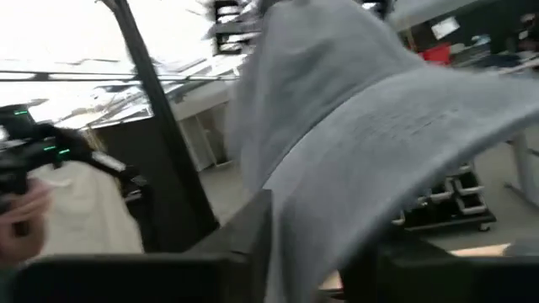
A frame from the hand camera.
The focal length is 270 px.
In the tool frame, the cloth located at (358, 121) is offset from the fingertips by 2.0 centimetres right, 3.3 centimetres up and 0.2 centimetres back.
